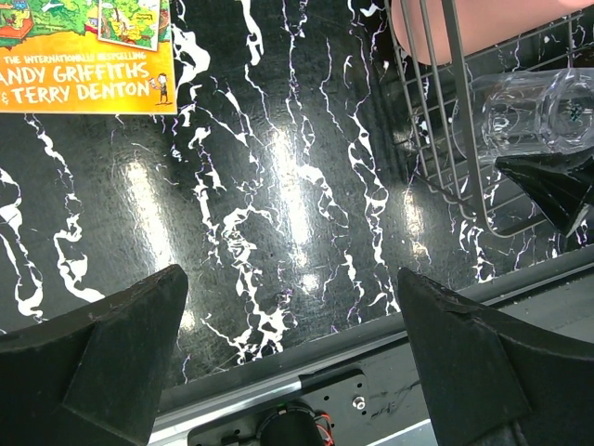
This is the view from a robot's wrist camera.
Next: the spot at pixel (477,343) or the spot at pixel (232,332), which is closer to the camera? The spot at pixel (477,343).
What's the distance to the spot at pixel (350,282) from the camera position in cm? Around 38.0 cm.
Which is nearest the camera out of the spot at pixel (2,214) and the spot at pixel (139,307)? The spot at pixel (139,307).
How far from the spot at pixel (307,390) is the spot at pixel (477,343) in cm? Around 34.7 cm.
